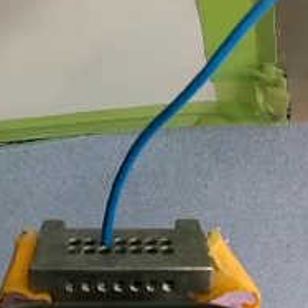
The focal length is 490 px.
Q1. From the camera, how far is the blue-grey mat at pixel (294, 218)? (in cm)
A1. Depth: 45.5 cm.

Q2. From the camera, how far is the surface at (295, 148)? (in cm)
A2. Depth: 41.7 cm.

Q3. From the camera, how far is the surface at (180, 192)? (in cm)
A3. Depth: 44.5 cm.

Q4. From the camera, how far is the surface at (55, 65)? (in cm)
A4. Depth: 36.6 cm.

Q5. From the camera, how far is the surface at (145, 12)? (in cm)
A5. Depth: 32.3 cm.

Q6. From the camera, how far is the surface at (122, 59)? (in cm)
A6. Depth: 35.4 cm.

